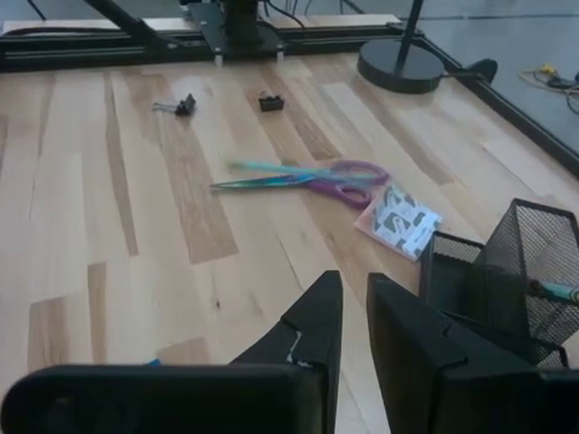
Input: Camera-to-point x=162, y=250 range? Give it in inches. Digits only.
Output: 15.2
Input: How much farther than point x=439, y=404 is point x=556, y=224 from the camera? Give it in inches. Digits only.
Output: 10.4
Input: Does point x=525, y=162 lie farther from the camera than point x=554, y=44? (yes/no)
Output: No.
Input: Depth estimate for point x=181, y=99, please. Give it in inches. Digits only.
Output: 22.5
